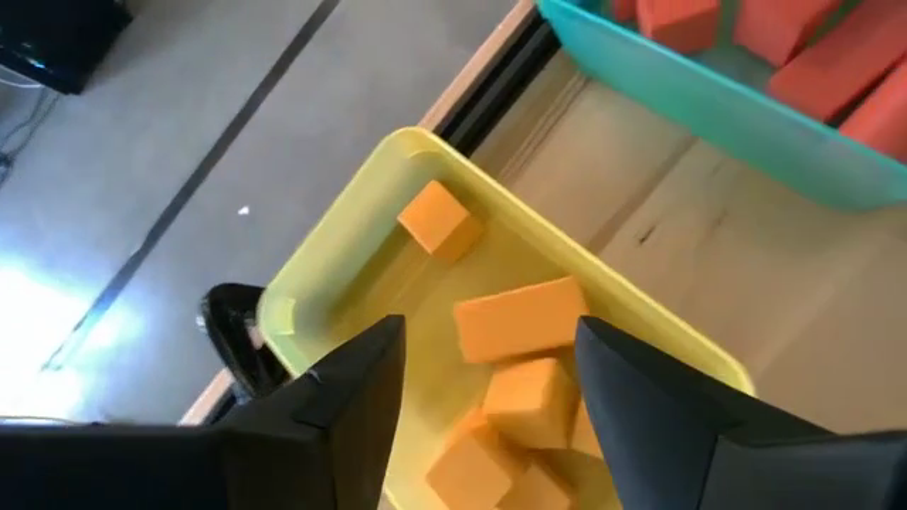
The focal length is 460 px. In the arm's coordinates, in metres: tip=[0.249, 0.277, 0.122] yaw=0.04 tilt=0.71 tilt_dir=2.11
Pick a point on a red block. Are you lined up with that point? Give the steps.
Red block: at (845, 63)
Spot straight below the gripper: (582, 361)
Offset right in the image ≈ 0.123 m
Offset up in the image ≈ 0.122 m
Image right, in the arm's axes = (cos(yaw), sin(yaw)) = (cos(0.04), sin(0.04)) = (0.999, 0.040)
Image up, in the arm's axes = (-sin(yaw), cos(yaw)) = (-0.040, 0.999)
Move = offset right × image right + offset up × image up = 0.123 × (0.999, 0.040) + 0.122 × (-0.040, 0.999) = (0.118, 0.127) m
Target = tip + move = (0.249, 0.277) + (0.118, 0.127) = (0.367, 0.404) m
Length of the move = √(0.118² + 0.127²) = 0.173 m
Lined up (within 0.02 m)? 0.173 ≥ 0.02, so no
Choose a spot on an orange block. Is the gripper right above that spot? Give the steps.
Orange block: at (515, 323)
Spot straight below the gripper: (582, 361)
Offset right in the image ≈ -0.024 m
Offset up in the image ≈ 0.016 m
Image right, in the arm's axes = (cos(yaw), sin(yaw)) = (cos(0.04), sin(0.04)) = (0.999, 0.040)
Image up, in the arm's axes = (-sin(yaw), cos(yaw)) = (-0.040, 0.999)
Move = offset right × image right + offset up × image up = -0.024 × (0.999, 0.040) + 0.016 × (-0.040, 0.999) = (-0.025, 0.015) m
Target = tip + move = (0.249, 0.277) + (-0.025, 0.015) = (0.224, 0.292) m
Length of the move = √((-0.025)² + 0.015²) = 0.029 m
Lined up (within 0.02 m)? 0.029 ≥ 0.02, so no
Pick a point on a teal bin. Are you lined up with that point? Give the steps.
Teal bin: at (700, 89)
Spot straight below the gripper: (582, 361)
Offset right in the image ≈ 0.062 m
Offset up in the image ≈ 0.104 m
Image right, in the arm's axes = (cos(yaw), sin(yaw)) = (cos(0.04), sin(0.04)) = (0.999, 0.040)
Image up, in the arm's axes = (-sin(yaw), cos(yaw)) = (-0.040, 0.999)
Move = offset right × image right + offset up × image up = 0.062 × (0.999, 0.040) + 0.104 × (-0.040, 0.999) = (0.058, 0.106) m
Target = tip + move = (0.249, 0.277) + (0.058, 0.106) = (0.307, 0.383) m
Length of the move = √(0.058² + 0.106²) = 0.121 m
Lined up (within 0.02 m)? 0.121 ≥ 0.02, so no
